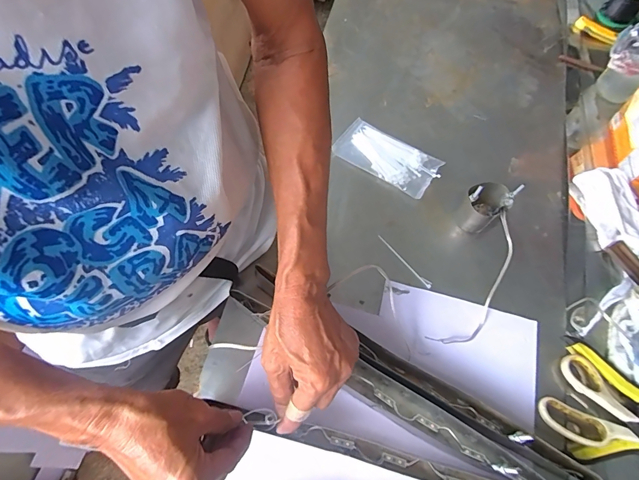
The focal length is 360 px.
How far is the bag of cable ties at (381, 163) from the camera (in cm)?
56.8
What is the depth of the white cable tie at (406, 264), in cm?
50.0
